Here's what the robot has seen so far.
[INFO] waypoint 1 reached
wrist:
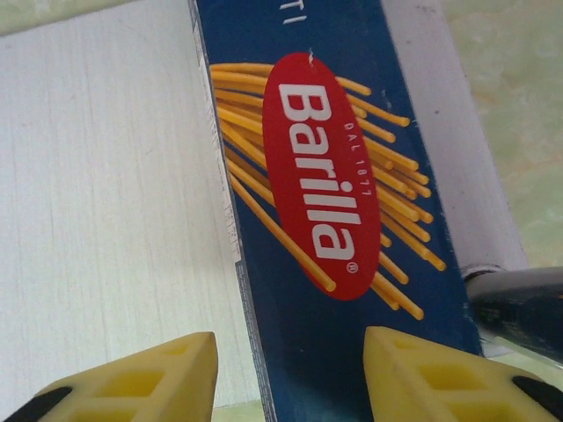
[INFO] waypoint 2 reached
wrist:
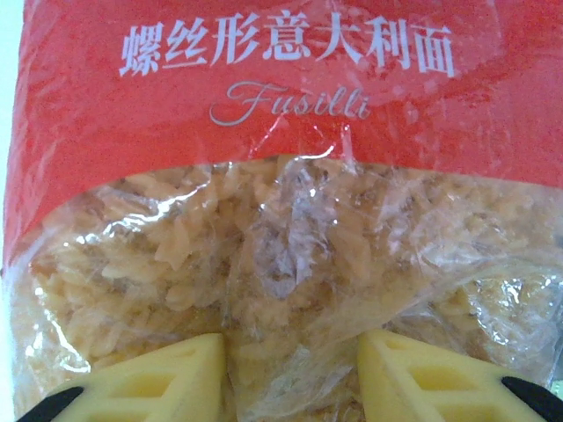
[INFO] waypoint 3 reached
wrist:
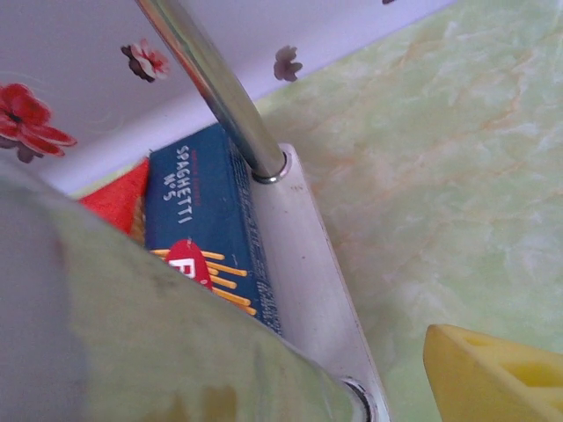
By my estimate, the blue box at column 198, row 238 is 188 millimeters from the camera.
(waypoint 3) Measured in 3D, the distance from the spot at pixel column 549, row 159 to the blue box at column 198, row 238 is 249 millimeters.
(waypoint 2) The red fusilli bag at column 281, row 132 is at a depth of 78 millimeters.
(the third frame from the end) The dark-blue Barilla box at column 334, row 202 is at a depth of 107 millimeters.
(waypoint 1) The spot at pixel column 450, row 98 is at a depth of 150 millimeters.
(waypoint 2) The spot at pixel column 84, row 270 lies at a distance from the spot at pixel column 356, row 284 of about 67 millimeters.
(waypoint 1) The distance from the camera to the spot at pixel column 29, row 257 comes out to 158 millimeters.
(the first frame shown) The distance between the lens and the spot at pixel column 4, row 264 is 159 millimeters.
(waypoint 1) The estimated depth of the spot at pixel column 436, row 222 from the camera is 108 millimeters.
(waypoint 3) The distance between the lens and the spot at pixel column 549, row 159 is 243 millimeters.
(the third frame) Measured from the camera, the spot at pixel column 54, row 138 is 386 millimeters away.
